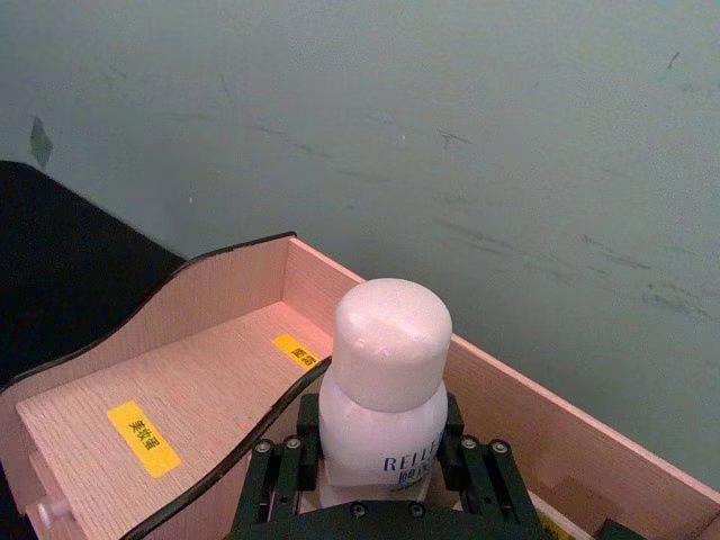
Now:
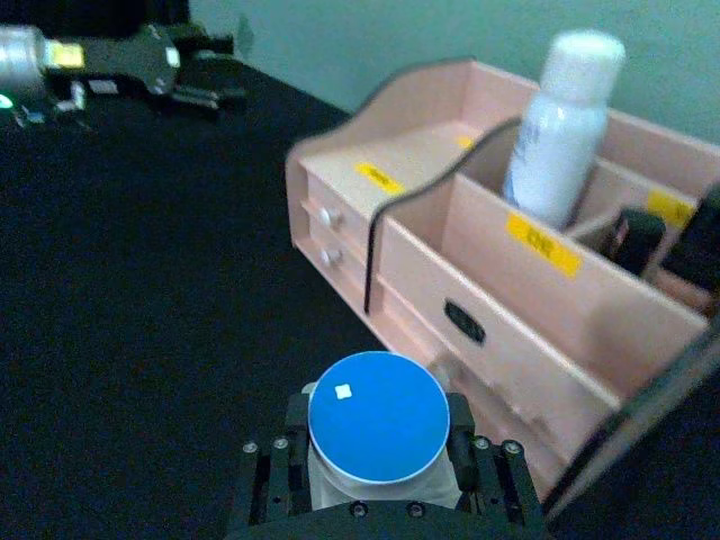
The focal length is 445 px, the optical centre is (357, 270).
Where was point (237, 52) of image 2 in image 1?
[30, 157]
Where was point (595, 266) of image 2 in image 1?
out of view
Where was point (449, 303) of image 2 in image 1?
out of view
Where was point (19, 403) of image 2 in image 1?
out of view
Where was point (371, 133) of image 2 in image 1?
[150, 341]
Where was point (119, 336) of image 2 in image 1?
out of view
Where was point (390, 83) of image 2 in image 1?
[175, 278]
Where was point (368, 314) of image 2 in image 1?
out of view
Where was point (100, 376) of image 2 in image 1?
out of view
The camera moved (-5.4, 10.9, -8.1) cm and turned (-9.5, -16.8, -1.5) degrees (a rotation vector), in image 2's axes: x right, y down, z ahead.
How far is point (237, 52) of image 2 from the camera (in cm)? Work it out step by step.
Match in image 1: (30, 157)
Lens distortion: small
Without the rotation = (30, 157) rotated by (9.5, 16.8, 1.5) degrees = (192, 91)
Disparity in x = 192 − 237 = -45 px
Pixels from centre = 192 − 357 = -165 px
Depth = (focal length × move right − pixels from centre × move ahead) ÷ disparity = (445 × (-5.4) − (-165) × (-8.1)) ÷ (-45) = (-2403 − 1336.5) ÷ (-45) = -3739.5 ÷ (-45) = 83.1 cm
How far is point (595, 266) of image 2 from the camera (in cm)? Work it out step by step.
Match in image 1: out of view, so can't triangulate
Depth ≈ 22.4 cm
